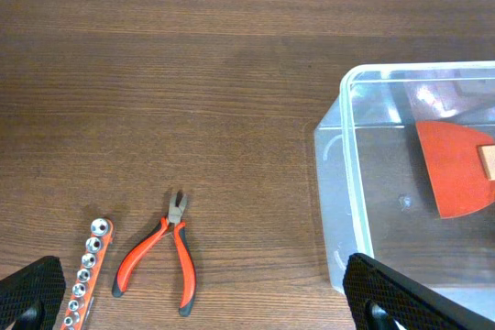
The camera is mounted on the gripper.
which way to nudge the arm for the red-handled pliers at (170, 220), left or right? left
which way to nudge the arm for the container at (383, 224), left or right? right
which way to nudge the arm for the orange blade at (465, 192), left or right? right
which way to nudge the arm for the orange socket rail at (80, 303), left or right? left
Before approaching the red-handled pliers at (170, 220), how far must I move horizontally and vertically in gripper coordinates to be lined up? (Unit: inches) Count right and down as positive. -1.3, 3.9
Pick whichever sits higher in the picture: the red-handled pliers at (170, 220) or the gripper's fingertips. the red-handled pliers at (170, 220)
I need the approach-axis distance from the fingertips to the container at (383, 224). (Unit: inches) 6.4
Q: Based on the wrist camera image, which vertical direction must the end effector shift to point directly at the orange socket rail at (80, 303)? down
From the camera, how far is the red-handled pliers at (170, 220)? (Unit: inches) 11.1
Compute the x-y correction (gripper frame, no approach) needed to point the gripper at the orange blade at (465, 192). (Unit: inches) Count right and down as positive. 9.8, 3.0
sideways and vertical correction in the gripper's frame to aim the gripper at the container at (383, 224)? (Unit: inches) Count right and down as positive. 6.8, 4.2
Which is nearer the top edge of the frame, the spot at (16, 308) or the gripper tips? the gripper tips
